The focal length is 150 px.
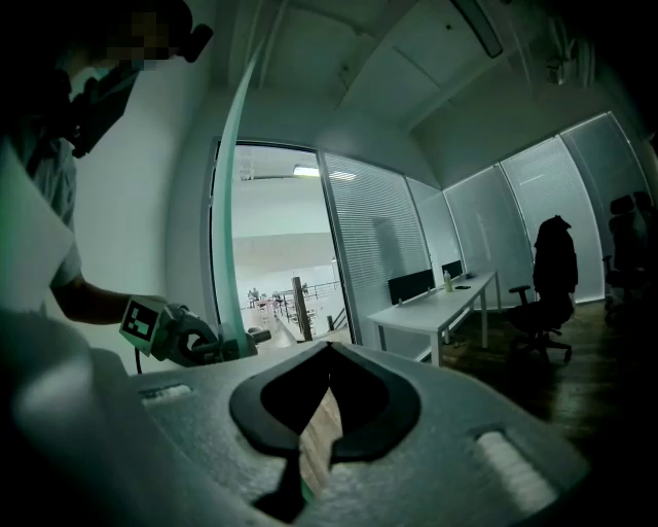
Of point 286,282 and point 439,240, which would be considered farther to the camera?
point 286,282

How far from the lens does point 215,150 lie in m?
0.88

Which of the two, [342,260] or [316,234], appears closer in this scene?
[342,260]

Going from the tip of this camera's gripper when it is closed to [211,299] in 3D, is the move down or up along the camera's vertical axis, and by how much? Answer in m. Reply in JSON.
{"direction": "down", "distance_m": 0.165}

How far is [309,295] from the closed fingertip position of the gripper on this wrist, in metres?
3.92

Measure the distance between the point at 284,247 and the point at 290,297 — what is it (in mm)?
1160

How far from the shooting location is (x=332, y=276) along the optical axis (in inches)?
148.15

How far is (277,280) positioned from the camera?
10.370 feet

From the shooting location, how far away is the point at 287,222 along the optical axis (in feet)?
9.96

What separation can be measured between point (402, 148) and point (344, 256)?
7.406 feet

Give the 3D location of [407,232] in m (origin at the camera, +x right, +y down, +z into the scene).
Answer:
(0.883, -0.353, 1.661)

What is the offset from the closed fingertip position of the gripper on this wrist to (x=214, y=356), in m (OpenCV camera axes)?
(-0.197, 0.111, 0.100)

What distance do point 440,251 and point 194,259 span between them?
2.65 meters

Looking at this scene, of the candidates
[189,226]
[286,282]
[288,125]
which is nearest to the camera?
[189,226]

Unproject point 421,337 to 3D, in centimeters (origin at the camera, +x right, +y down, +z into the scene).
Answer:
(98.8, 82.1, 146.4)

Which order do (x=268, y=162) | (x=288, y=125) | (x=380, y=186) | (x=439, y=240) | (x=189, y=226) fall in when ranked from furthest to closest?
(x=268, y=162), (x=439, y=240), (x=380, y=186), (x=288, y=125), (x=189, y=226)

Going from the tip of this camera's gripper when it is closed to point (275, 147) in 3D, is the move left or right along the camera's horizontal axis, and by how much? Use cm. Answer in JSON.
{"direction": "left", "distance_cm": 48.6}

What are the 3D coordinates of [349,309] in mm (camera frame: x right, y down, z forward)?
(138, 365, 1168)

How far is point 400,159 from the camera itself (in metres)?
1.93

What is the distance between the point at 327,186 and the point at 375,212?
555 millimetres

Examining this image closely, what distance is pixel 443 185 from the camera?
2.33 meters

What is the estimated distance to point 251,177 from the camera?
8.761 ft

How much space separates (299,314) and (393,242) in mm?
2227

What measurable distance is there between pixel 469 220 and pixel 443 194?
703 mm

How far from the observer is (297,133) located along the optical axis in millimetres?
1239

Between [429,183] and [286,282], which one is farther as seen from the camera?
[286,282]

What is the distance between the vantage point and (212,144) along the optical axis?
2.872ft
